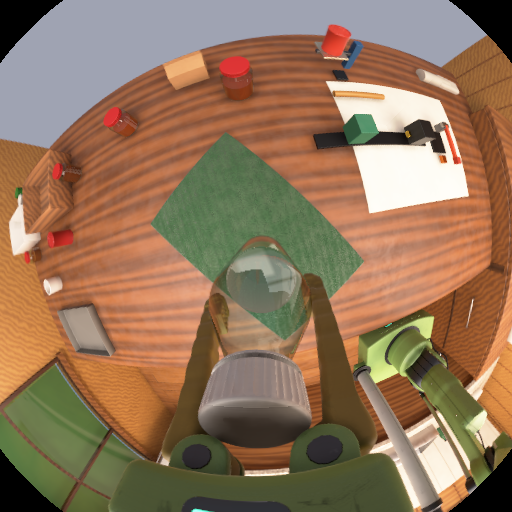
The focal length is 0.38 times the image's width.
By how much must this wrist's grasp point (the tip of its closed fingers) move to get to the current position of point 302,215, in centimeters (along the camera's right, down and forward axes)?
(12.7, -15.4, 37.1)

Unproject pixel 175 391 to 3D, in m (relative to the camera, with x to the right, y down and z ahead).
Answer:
(-0.927, 1.560, 1.707)

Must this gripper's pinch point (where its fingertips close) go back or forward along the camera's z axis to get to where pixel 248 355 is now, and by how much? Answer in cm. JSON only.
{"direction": "back", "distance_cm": 11.7}

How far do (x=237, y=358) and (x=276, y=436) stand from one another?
0.028 metres

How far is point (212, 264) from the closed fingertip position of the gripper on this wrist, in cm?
42.9

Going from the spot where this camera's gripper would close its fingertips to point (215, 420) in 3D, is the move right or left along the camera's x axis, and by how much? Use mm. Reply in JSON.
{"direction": "left", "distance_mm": 18}

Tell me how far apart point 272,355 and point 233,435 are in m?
0.029

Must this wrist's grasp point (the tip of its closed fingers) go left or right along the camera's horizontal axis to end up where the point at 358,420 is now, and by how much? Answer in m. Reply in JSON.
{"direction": "right", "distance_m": 0.022}

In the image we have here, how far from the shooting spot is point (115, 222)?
1.864ft

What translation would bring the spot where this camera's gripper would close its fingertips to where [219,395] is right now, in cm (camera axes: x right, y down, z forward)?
(-1.6, -0.3, -13.1)

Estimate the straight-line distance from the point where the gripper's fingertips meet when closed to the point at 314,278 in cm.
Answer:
4.8

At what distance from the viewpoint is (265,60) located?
1.451ft

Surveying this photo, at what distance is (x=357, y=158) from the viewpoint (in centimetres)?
50.3

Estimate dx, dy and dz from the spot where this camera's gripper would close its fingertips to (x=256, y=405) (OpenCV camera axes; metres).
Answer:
(-0.007, -0.002, -0.134)

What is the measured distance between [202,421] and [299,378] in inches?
1.21

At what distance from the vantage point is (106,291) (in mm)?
621

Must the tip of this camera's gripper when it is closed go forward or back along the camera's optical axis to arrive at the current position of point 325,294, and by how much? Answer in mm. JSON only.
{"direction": "back", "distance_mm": 43}

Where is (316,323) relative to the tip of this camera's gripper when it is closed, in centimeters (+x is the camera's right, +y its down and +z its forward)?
(2.5, -0.1, -7.4)

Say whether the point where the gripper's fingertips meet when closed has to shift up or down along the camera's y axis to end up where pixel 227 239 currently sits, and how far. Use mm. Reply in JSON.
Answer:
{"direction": "up", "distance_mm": 85}

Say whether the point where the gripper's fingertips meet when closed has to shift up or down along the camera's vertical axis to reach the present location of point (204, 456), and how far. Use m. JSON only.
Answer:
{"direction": "down", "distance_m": 0.019}
